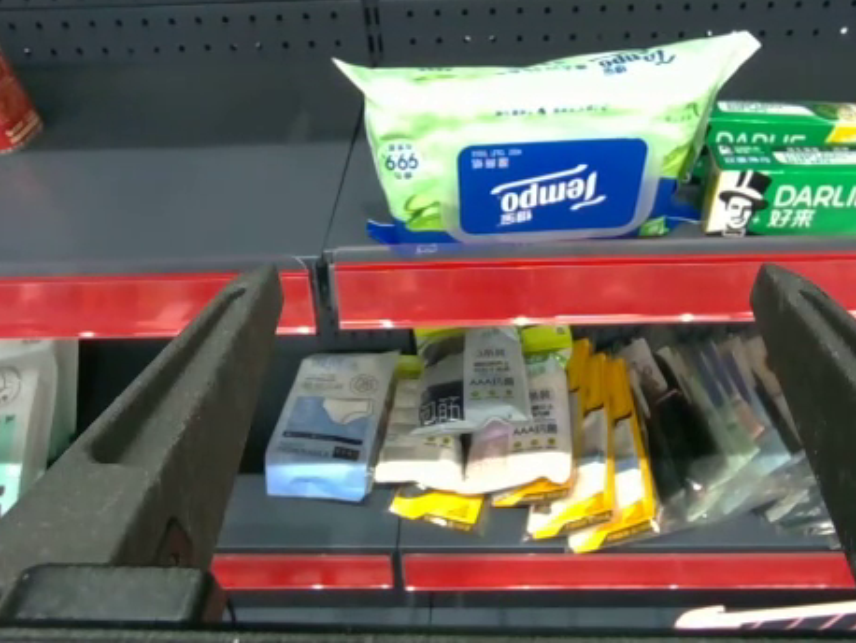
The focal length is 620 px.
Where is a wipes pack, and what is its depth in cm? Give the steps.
Location: (533, 154)
Edges: (548, 61), (561, 238)
Size in pixels = √((561 - 548)² + (238 - 61)²) = 177 px
Actual size ≈ 9.1 cm
Distance = focal length · actual size / size in pixels = 620 · 9.1 / 177 = 31.9 cm
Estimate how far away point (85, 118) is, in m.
0.516
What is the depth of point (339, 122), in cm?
49.6
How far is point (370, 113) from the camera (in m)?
0.287
